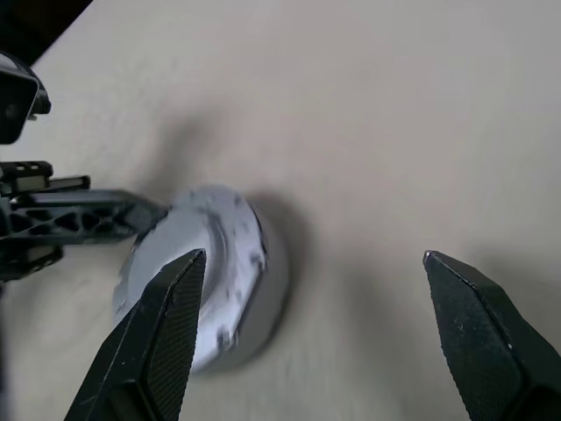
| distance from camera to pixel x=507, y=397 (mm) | 63 |
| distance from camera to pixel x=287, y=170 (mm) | 188 |
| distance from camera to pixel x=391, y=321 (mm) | 129 |
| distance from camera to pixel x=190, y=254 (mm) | 100 |
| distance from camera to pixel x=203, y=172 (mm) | 225 |
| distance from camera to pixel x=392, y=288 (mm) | 135 |
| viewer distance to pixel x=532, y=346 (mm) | 65 |
